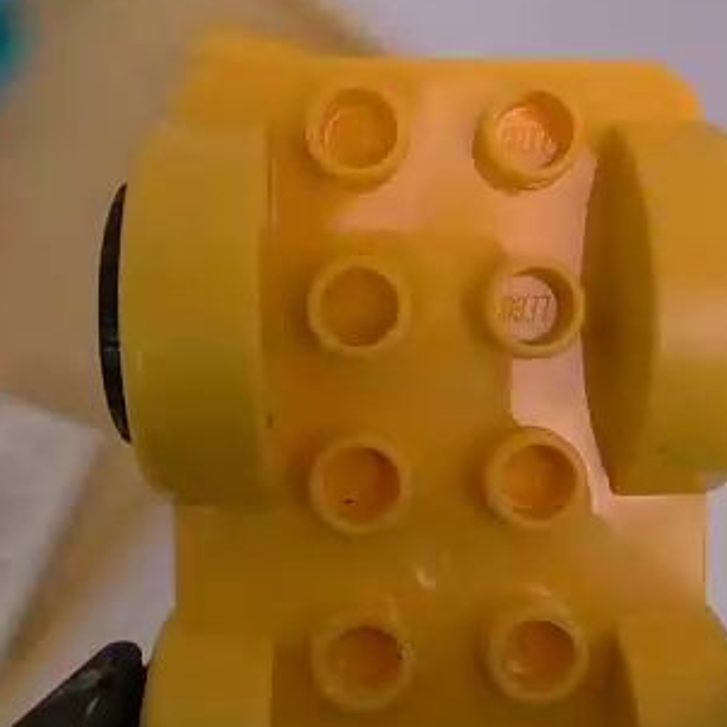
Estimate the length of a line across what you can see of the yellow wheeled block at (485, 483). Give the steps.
Actual span: about 5.0 cm
Endpoints: (157, 483), (718, 483)
Span in the image = 718 - 157 = 561 px
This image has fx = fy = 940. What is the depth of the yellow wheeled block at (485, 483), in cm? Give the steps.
Distance from the camera = focal length * actual span / span in the image = 940 * 5.0 / 561 = 8.4 cm
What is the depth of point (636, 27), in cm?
31.5
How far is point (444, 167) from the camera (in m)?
0.09
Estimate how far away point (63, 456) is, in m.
0.23
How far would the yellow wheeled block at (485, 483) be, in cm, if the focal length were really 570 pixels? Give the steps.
Distance from the camera = focal length * actual span / span in the image = 570 * 5.0 / 561 = 5.1 cm
